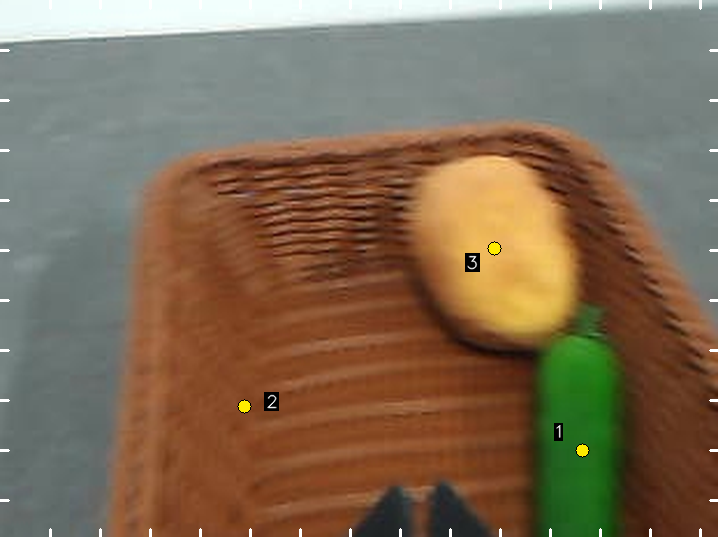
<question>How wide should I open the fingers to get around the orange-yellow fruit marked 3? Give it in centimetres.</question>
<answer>6.1 cm</answer>
